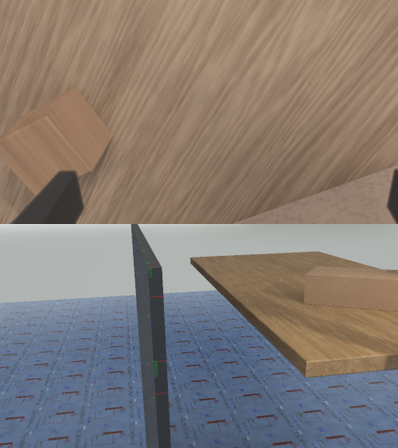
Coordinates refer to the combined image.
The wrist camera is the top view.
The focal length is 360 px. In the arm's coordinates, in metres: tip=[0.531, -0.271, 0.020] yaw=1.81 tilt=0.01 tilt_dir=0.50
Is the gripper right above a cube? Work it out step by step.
Cube: pixel (53, 140)
Where the gripper would land: (233, 96)
Offset right in the image ≈ -0.062 m
Offset up in the image ≈ -0.004 m
Image right, in the arm's axes = (cos(yaw), sin(yaw)) = (cos(1.81), sin(1.81)) = (-0.237, 0.972)
Image up, in the arm's axes = (-sin(yaw), cos(yaw)) = (-0.972, -0.237)
Move = offset right × image right + offset up × image up = -0.062 × (-0.237, 0.972) + (-0.004) × (-0.972, -0.237) = (0.019, -0.059) m
Goal = tip + move = (0.531, -0.271) + (0.019, -0.059) = (0.550, -0.330) m
Distance to move = √(0.019² + (-0.059)²) = 0.062 m
Lined up (within 0.02 m)? 0.062 ≥ 0.02, so no
